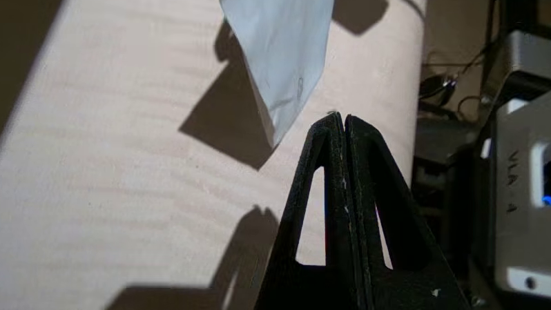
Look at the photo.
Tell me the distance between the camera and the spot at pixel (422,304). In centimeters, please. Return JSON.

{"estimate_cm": 7.4}

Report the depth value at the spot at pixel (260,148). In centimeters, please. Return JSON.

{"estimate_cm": 23.2}

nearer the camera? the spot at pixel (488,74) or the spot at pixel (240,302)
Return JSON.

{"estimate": "spot at pixel (240,302)"}

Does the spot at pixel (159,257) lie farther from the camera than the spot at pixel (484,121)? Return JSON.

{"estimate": false}

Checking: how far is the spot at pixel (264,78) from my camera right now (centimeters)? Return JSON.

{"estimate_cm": 15.7}

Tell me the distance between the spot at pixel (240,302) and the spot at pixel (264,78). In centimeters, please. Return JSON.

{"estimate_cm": 10.8}

